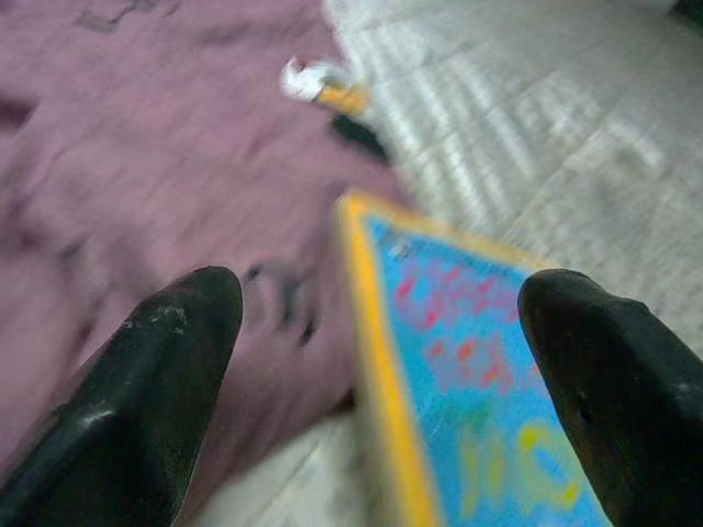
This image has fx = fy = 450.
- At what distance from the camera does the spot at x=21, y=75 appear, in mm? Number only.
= 228
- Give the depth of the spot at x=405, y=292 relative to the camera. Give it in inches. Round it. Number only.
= 8
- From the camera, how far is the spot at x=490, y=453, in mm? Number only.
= 156
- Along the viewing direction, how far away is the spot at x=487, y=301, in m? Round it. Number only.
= 0.22
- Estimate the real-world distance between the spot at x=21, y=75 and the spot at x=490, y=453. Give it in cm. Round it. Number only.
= 28
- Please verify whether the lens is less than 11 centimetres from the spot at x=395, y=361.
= No.
